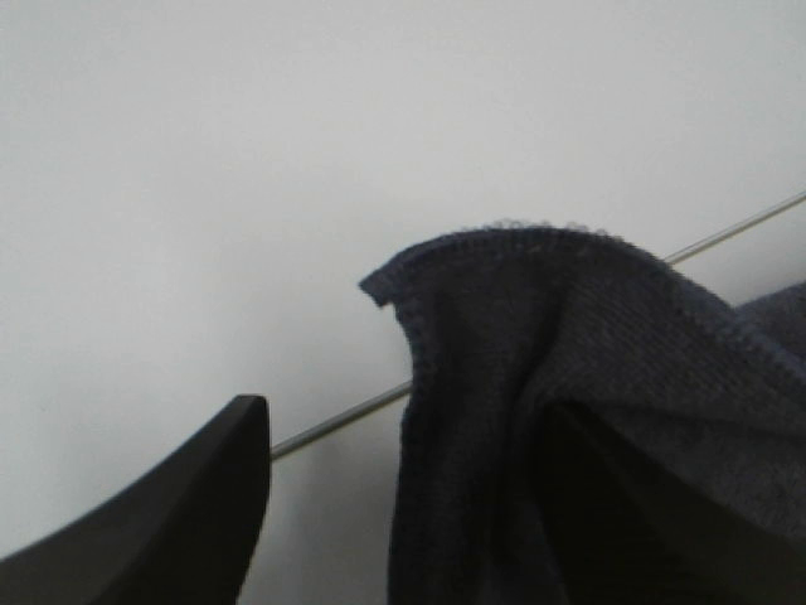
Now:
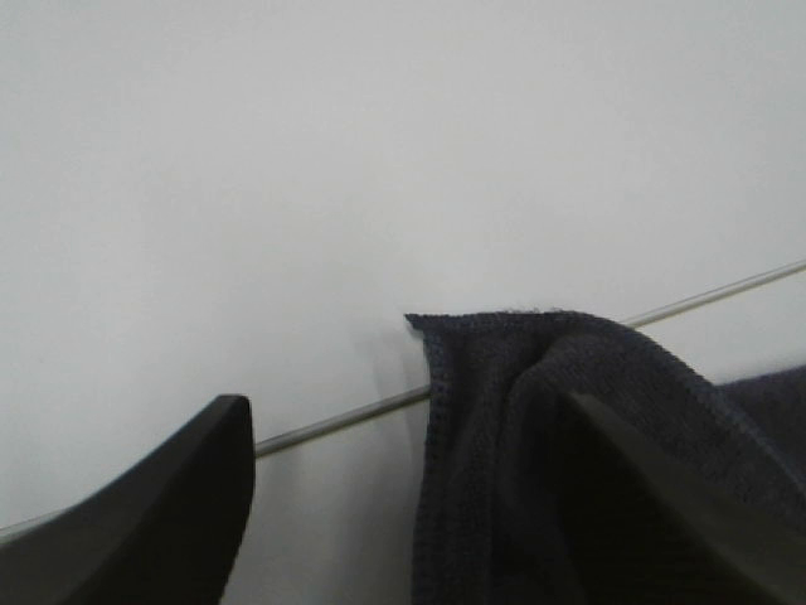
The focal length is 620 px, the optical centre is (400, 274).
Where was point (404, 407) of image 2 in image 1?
[376, 407]
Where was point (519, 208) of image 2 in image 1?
[467, 205]
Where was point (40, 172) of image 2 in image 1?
[20, 231]
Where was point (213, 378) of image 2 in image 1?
[200, 403]
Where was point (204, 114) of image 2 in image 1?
[164, 154]
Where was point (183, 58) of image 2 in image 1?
[138, 102]
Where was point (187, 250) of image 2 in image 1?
[163, 287]
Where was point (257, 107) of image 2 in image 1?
[213, 141]
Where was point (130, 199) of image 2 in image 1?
[105, 246]
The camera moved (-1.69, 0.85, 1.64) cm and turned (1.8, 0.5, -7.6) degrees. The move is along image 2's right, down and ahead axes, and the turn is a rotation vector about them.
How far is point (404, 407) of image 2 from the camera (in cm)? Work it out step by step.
Match in image 1: (376, 407)
Lens distortion: small
Corrected for the turn = (376, 407) rotated by (-1.8, -0.5, 7.6) degrees = (352, 423)
Parallax in x = 352 - 404 = -52 px
Pixels from centre = 352 - 400 = -48 px
Depth = (focal length · move right - pixels from centre · move ahead) / parallax = (620 · (-1.69) - (-48) · 1.64) / (-52) = (-1047.8 - (-78.72)) / (-52) = -969.08 / (-52) = 18.6 cm
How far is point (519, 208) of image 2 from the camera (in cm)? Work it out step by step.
Match in image 1: (467, 205)
Lens distortion: small
Corrected for the turn = (467, 205) rotated by (-1.8, -0.5, 7.6) degrees = (469, 234)
Parallax in x = 469 - 519 = -50 px
Pixels from centre = 469 - 400 = 69 px
Depth = (focal length · move right - pixels from centre · move ahead) / parallax = (620 · (-1.69) - 69 · 1.64) / (-50) = (-1047.8 - 113.16) / (-50) = -1160.96 / (-50) = 23.2 cm
